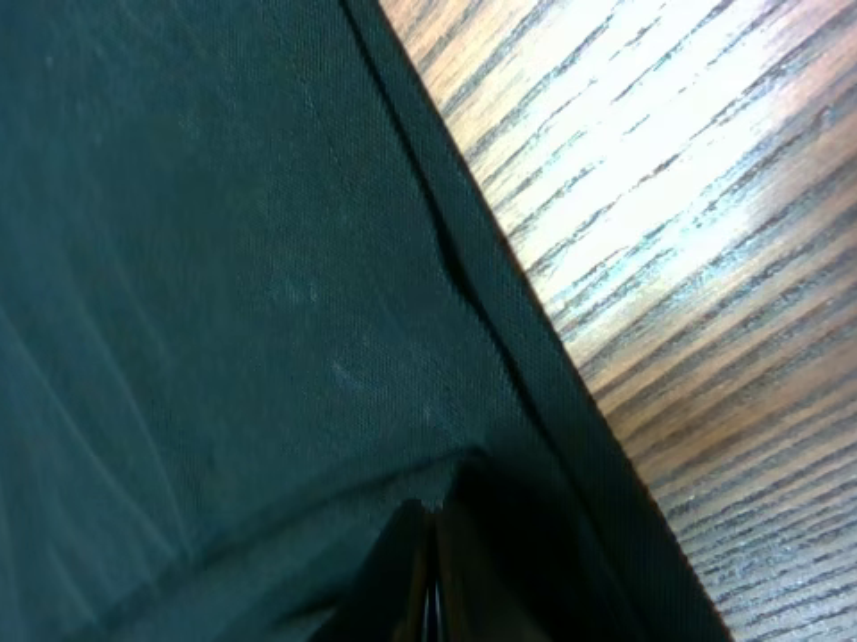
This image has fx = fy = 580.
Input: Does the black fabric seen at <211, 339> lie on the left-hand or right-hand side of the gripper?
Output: Left.
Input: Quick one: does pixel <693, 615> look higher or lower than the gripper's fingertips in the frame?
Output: Lower.
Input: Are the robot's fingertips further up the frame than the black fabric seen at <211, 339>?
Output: No.
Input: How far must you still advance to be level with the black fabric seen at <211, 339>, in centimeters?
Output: 6.2 cm.
